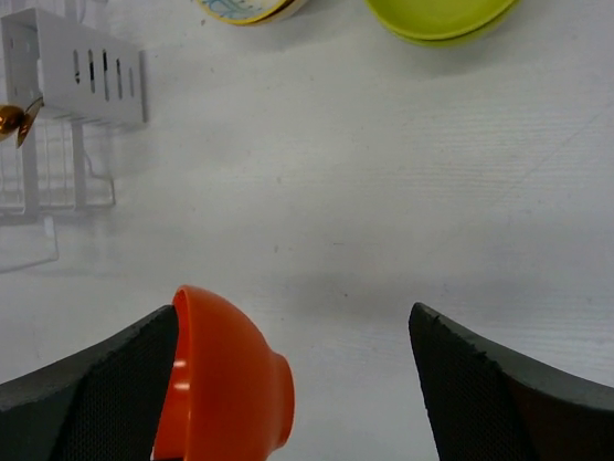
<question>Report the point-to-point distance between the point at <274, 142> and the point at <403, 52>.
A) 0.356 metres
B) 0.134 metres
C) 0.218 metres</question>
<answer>B) 0.134 metres</answer>
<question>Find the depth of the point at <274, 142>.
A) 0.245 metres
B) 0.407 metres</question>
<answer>B) 0.407 metres</answer>
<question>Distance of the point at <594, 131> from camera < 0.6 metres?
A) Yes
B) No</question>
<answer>A) Yes</answer>
